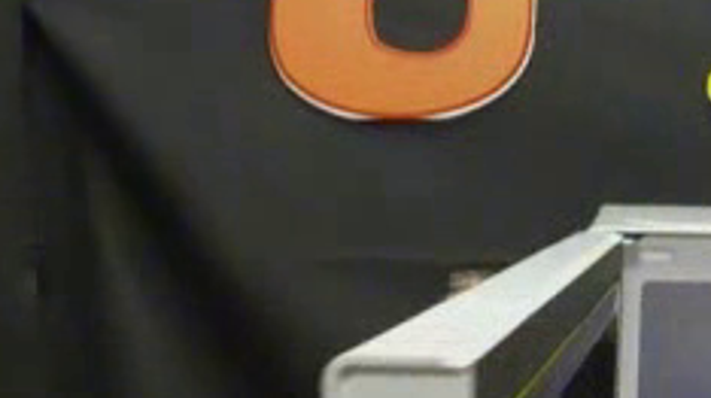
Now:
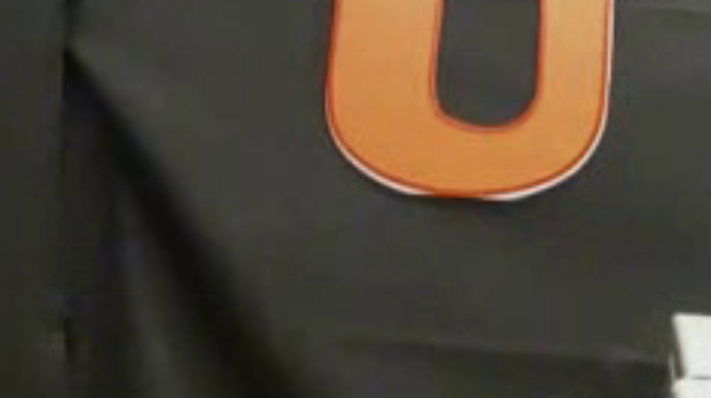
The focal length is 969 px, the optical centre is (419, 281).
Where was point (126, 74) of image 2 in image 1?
[81, 27]
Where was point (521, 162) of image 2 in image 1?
[456, 83]
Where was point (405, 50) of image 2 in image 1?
out of view
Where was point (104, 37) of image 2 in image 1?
out of view
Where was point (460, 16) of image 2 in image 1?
out of view
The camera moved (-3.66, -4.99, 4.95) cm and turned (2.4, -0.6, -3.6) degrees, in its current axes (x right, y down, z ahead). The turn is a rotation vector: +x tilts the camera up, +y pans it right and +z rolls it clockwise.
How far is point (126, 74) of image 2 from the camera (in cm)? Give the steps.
In image 1: (81, 27)
Lens distortion: too large to triangulate
Depth ≈ 89.1 cm
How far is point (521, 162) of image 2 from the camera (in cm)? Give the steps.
In image 1: (456, 83)
Lens distortion: too large to triangulate
Depth ≈ 87.4 cm
